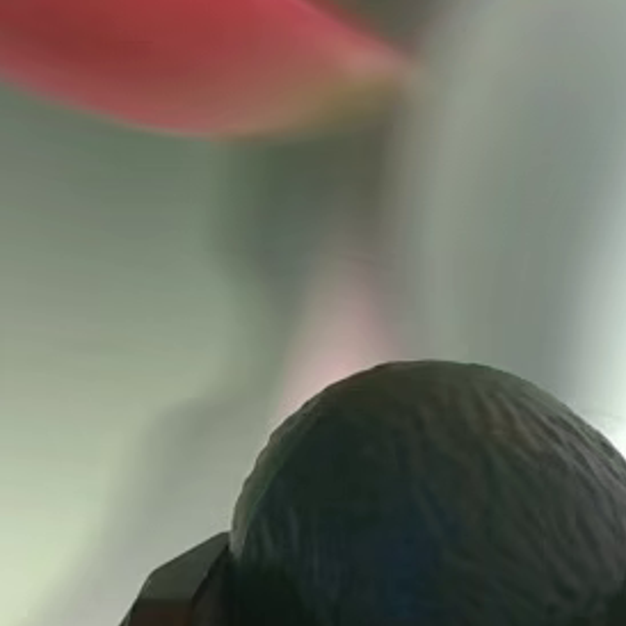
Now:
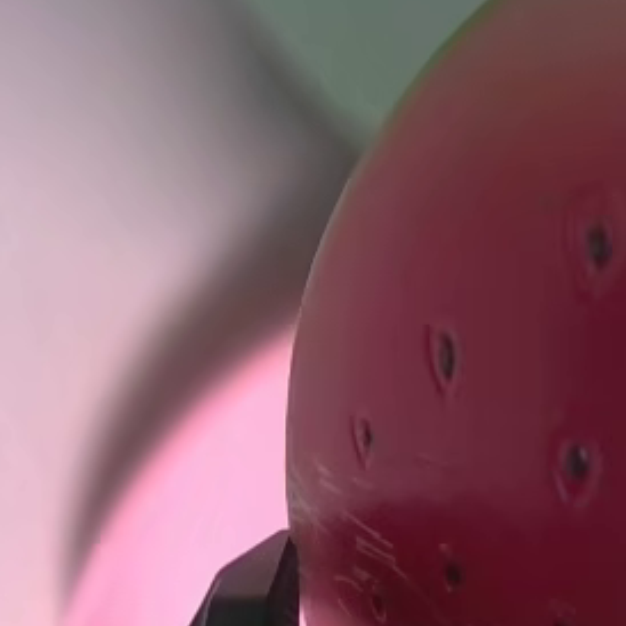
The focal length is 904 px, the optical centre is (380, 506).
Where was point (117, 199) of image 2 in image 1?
out of view
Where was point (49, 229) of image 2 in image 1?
out of view
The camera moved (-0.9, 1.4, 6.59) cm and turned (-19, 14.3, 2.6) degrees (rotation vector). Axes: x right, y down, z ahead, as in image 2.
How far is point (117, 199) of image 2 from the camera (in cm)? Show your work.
In image 1: out of view, so can't triangulate
Estimated depth ≈ 15.1 cm
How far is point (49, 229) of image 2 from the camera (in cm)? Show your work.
In image 1: out of view, so can't triangulate
Estimated depth ≈ 14.8 cm
